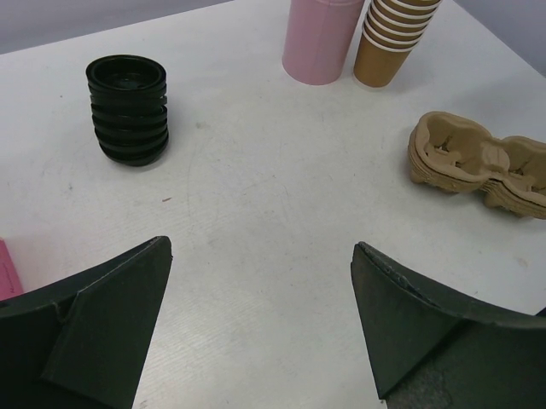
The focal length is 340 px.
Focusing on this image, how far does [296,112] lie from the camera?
1.714 ft

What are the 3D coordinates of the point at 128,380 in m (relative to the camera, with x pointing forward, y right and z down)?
(0.108, -0.047, 0.056)

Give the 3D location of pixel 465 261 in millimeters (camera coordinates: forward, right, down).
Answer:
(434, 253, 69)

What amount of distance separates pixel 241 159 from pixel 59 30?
39.8 centimetres

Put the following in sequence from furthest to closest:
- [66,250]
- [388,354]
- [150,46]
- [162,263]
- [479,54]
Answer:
[479,54], [150,46], [66,250], [162,263], [388,354]

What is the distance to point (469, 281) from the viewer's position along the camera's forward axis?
0.422 m

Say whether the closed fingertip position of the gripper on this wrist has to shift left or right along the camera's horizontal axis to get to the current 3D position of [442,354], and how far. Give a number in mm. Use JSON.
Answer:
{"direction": "right", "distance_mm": 41}

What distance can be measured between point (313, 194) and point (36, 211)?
351 mm

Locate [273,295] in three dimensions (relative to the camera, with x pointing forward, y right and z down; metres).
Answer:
(0.391, 0.003, 0.101)

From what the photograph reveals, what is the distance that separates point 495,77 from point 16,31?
821 mm

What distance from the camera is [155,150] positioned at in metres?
0.435

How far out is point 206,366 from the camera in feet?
1.151

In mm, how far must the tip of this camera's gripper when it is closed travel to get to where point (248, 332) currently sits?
252

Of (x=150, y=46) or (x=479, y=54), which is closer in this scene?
(x=150, y=46)

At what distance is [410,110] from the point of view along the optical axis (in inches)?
21.53

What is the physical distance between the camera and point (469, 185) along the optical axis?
419 mm

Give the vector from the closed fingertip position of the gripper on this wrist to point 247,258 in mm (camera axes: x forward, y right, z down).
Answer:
(259, -23, 44)

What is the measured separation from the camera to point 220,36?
1.930 ft

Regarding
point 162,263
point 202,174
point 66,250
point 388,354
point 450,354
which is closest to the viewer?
point 450,354

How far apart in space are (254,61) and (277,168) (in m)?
0.217

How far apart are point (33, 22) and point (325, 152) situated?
0.509 metres

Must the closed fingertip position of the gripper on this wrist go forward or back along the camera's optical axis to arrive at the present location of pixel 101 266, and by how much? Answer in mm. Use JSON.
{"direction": "back", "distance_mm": 42}

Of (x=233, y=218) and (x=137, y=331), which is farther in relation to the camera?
(x=233, y=218)

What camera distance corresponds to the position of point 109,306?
95 millimetres

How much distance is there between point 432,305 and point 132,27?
664 millimetres

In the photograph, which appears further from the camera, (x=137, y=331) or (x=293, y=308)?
(x=293, y=308)

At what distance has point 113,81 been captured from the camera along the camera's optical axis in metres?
0.419
